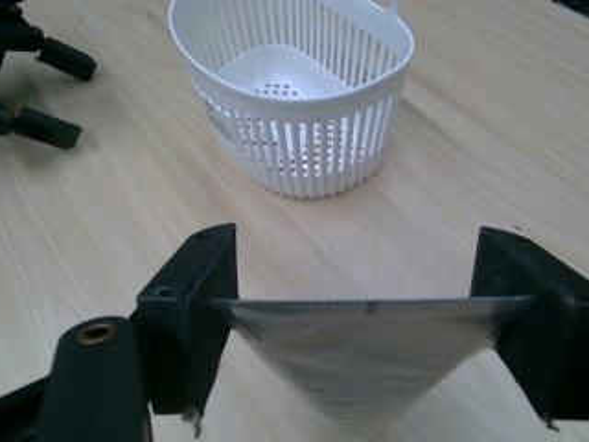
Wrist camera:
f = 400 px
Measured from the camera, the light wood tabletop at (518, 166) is 29.7 cm away.
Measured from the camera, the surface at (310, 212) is 28.8 cm away.
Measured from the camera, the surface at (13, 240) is 29.3 cm away.
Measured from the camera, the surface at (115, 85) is 37.3 cm away.
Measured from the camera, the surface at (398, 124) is 32.7 cm away.
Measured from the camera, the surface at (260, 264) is 27.0 cm away.
